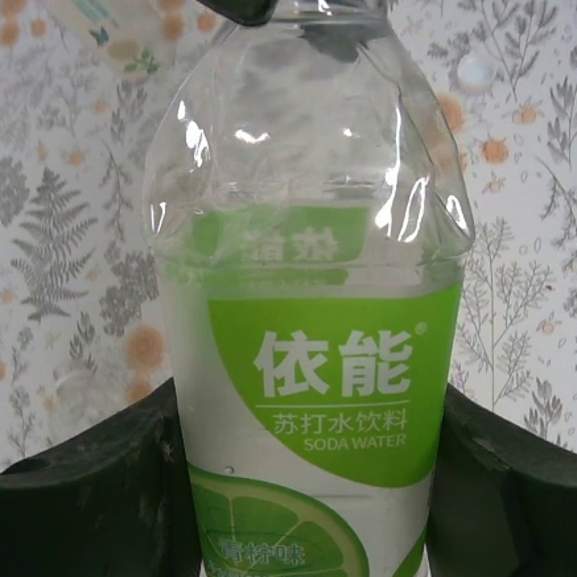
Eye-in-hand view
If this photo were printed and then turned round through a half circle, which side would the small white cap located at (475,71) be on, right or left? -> left
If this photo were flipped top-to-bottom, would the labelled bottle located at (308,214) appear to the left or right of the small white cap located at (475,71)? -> left
